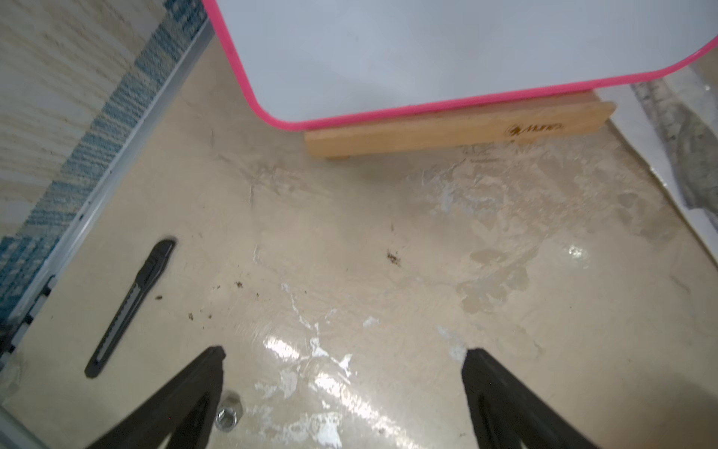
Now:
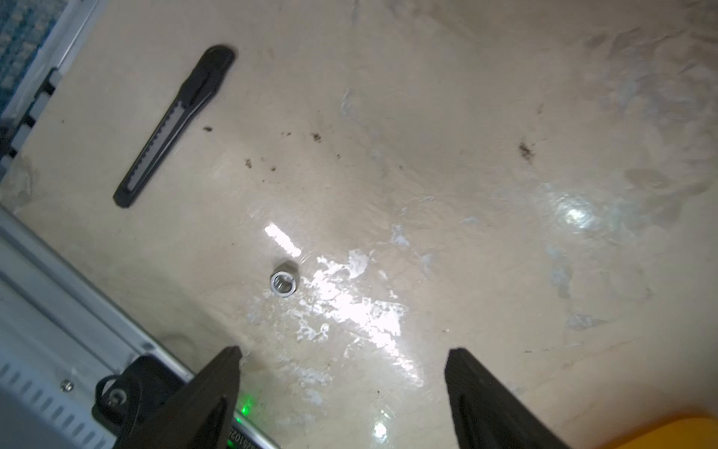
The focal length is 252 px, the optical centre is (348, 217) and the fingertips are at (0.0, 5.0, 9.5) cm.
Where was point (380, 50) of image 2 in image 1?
[273, 216]
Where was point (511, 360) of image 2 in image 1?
[451, 446]
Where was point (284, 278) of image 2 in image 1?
[227, 412]
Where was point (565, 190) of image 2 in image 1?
[433, 279]
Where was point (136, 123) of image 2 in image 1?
[106, 306]
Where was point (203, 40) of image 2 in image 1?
[153, 238]
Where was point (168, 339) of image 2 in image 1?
out of view
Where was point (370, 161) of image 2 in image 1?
[281, 293]
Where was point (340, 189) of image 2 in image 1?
[263, 320]
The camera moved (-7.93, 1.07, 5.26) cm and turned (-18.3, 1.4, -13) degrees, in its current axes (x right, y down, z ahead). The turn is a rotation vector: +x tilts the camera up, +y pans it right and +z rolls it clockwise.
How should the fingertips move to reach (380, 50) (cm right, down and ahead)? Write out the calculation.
Same point in image 1: (273, 216)
Lens distortion: small
Corrected for the turn = (273, 216) rotated by (18.3, -1.4, 13) degrees = (273, 113)
Disparity in x = 273 - 380 = -107 px
Pixels from centre = 273 - 348 = -75 px
Depth = (focal length * move right - pixels from centre * move ahead) / disparity = (252 * (-7.93) - (-75) * 5.26) / (-107) = (-1998.36 - (-394.5)) / (-107) = -1603.86 / (-107) = 15.0 cm
Right of the camera: about 1.9 cm
Down from the camera: about -9.3 cm
Offset = (right, down, depth) - fingertips = (1.9, -9.3, 15.0) - (0.0, 5.0, 9.5) = (1.9, -14.3, 5.5) cm
If I closed now, would that point be between the fingertips? no
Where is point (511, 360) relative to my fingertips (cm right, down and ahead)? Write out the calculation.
Same point in image 1: (451, 446)
Lens distortion: small
Corrected for the turn = (451, 446) rotated by (18.3, -1.4, 13) degrees = (389, 341)
Disparity in x = 389 - 511 = -122 px
Pixels from centre = 389 - 348 = 41 px
Depth = (focal length * move right - pixels from centre * move ahead) / disparity = (252 * (-7.93) - 41 * 5.26) / (-122) = (-1998.36 - 215.66) / (-122) = -2214.02 / (-122) = 18.1 cm
Right of the camera: about 11.8 cm
Down from the camera: about 9.6 cm
Offset = (right, down, depth) - fingertips = (11.8, 9.6, 18.1) - (0.0, 5.0, 9.5) = (11.8, 4.6, 8.6) cm
If I closed now, would that point be between the fingertips? no
